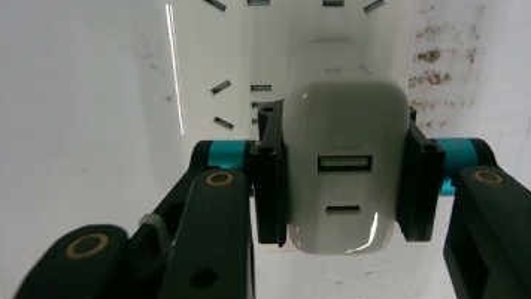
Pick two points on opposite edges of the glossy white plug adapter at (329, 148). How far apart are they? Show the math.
True span ≈ 3.1 cm
Edge pixels: (287, 148), (403, 148)
Apparent span = 403 - 287 = 116 px
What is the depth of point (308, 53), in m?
0.103
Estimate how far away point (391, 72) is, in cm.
12.1
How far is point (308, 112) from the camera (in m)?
0.080
